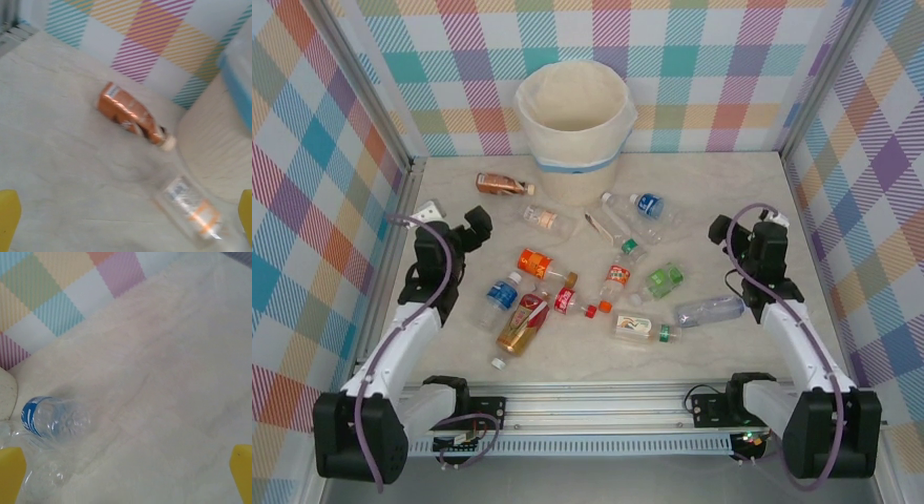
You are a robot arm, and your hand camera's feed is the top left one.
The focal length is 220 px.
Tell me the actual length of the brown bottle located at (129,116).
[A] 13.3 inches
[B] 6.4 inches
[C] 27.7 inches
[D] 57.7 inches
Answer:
[B]
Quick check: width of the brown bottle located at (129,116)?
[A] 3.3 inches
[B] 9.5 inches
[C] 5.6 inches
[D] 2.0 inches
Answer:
[D]
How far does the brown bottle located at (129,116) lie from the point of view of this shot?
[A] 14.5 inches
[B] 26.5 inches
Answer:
[A]
